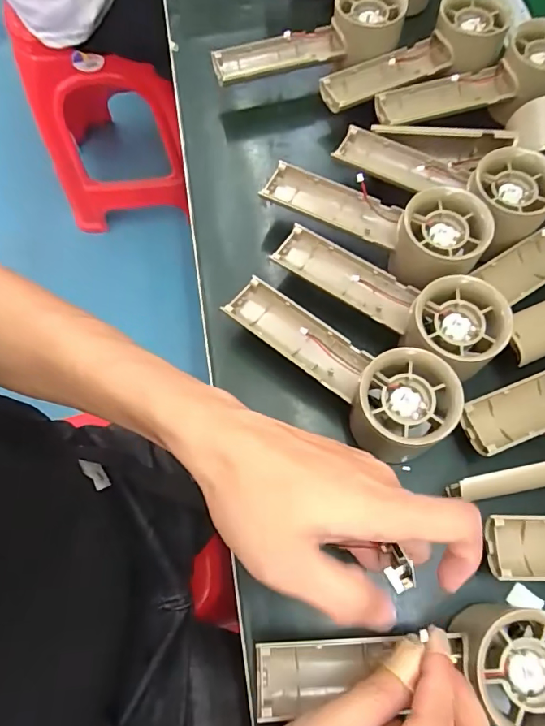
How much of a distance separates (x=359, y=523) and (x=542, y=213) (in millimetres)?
246

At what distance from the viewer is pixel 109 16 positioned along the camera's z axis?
83.3cm

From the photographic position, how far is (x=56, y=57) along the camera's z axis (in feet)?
3.221

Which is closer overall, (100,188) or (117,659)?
(117,659)

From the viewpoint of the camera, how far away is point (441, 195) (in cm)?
31.5

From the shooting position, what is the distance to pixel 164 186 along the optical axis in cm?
119.9

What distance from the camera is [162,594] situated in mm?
434

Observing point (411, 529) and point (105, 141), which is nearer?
point (411, 529)

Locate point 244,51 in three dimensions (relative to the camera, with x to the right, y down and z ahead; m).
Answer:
(-0.022, -0.256, 0.411)

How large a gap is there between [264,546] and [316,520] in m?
0.023

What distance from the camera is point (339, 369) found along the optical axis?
0.300 m

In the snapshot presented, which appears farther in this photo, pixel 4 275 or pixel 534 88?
pixel 534 88

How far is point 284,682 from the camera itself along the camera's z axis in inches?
9.03

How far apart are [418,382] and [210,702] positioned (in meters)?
0.359

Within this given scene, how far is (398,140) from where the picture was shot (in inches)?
14.55

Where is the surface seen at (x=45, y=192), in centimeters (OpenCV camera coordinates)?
(-83.1, -62.3, 183.3)

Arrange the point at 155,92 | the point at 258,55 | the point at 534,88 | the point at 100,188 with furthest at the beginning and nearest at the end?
the point at 100,188 → the point at 155,92 → the point at 258,55 → the point at 534,88

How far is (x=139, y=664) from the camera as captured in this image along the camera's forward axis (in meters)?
0.405

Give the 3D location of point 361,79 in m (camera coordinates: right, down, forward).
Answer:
(0.074, -0.229, 0.398)

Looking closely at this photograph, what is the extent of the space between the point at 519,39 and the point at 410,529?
394 millimetres

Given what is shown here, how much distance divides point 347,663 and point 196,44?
0.519 metres

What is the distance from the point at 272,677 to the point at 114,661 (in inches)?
8.53

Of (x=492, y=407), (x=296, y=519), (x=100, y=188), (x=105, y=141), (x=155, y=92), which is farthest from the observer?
(x=105, y=141)
